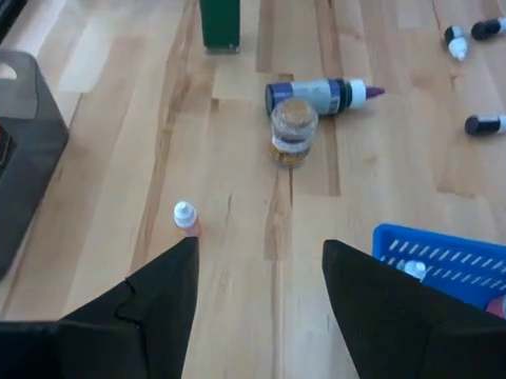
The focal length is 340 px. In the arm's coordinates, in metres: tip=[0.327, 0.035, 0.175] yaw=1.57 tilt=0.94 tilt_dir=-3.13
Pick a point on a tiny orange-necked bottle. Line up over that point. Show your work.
Tiny orange-necked bottle: at (187, 217)
Where the gripper would land: (250, 347)
Error right in the image: about -0.047 m
Error up in the image: about 0.085 m
Image right, in the arm's axes = (cos(yaw), sin(yaw)) = (cos(1.57), sin(1.57)) = (0.001, 1.000)
Image up, in the arm's axes = (-sin(yaw), cos(yaw)) = (-1.000, 0.001)
Move = error right * image right + error up * image up = -0.047 * (0.001, 1.000) + 0.085 * (-1.000, 0.001) = (-0.085, -0.047) m
New position = tip + move = (0.327, 0.035) + (-0.085, -0.047) = (0.242, -0.012) m
Distance to move = sqrt((-0.085)^2 + (-0.047)^2) = 0.097 m
Already lined up (within 0.02 m)? 0.097 >= 0.02, so no
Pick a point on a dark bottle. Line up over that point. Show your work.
Dark bottle: at (322, 96)
Where the gripper would land: (250, 347)
Error right in the image: about 0.075 m
Error up in the image: about 0.215 m
Image right, in the arm's axes = (cos(yaw), sin(yaw)) = (cos(1.57), sin(1.57)) = (0.001, 1.000)
Image up, in the arm's axes = (-sin(yaw), cos(yaw)) = (-1.000, 0.001)
Move = error right * image right + error up * image up = 0.075 * (0.001, 1.000) + 0.215 * (-1.000, 0.001) = (-0.215, 0.075) m
New position = tip + move = (0.327, 0.035) + (-0.215, 0.075) = (0.112, 0.110) m
Distance to move = sqrt((-0.215)^2 + 0.075^2) = 0.228 m
Already lined up (within 0.02 m)? 0.228 >= 0.02, so no
